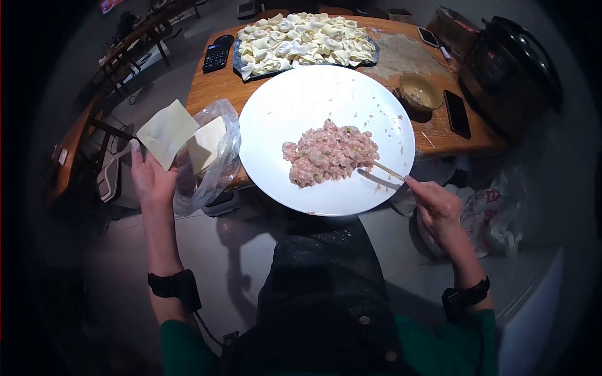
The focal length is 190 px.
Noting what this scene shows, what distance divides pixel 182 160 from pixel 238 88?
0.23 meters

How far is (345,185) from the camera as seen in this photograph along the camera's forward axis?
0.33 m

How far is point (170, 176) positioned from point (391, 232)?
1089 mm

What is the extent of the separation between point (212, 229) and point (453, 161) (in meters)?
1.33

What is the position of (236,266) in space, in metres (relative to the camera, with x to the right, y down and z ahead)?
(-0.455, 0.403, 0.974)

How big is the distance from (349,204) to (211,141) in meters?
0.28

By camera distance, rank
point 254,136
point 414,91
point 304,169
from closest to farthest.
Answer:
point 304,169
point 254,136
point 414,91

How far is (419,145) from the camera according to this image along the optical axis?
38.2 cm

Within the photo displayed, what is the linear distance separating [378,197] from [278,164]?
0.18 meters

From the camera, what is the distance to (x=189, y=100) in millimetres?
382

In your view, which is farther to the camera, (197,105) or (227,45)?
(227,45)

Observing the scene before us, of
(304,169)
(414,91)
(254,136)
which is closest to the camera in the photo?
(304,169)

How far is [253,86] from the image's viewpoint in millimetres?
402

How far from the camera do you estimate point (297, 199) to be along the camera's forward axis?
31.4 centimetres

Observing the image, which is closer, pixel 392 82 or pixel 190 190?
pixel 190 190

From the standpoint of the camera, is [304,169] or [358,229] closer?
[304,169]

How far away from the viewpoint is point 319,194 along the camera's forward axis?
32.3 cm

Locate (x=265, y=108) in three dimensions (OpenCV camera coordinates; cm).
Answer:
(-10.8, -18.1, 36.1)

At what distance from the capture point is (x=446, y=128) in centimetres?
40.0

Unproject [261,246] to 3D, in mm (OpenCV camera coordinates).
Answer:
(-299, 273, 984)

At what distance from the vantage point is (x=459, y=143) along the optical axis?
0.39m

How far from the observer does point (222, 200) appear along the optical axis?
25.06 inches

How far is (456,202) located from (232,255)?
1.07 m
